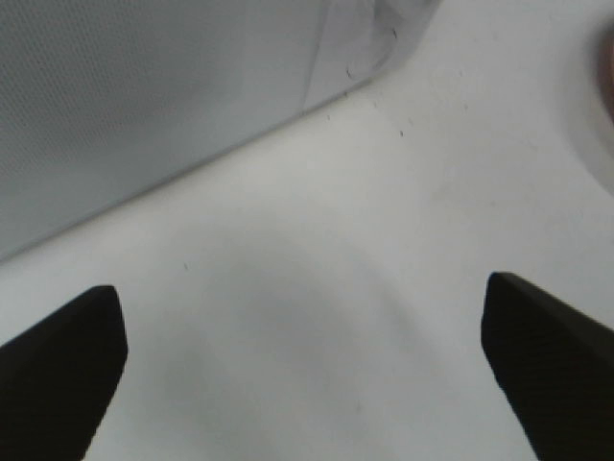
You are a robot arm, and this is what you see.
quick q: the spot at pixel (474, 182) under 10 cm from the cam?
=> No.
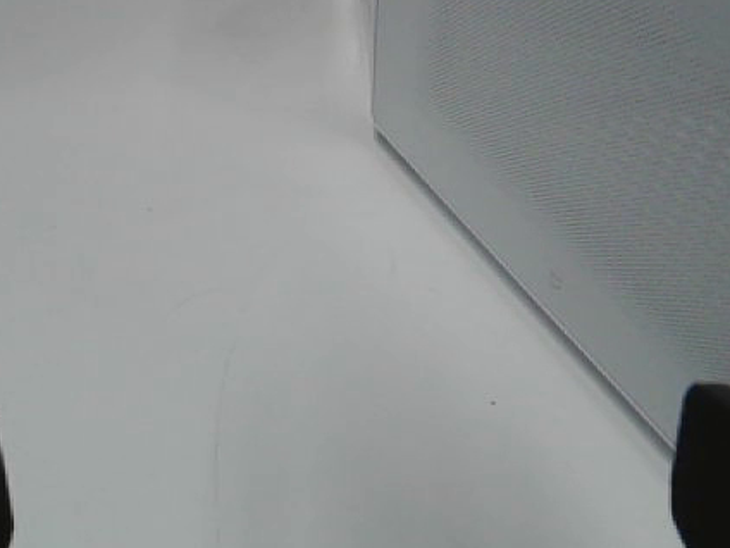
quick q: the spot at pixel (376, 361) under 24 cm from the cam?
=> No.
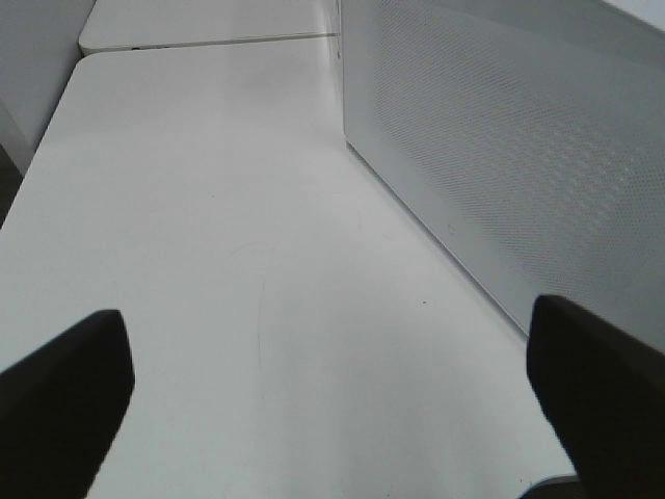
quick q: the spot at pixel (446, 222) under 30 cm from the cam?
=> No.
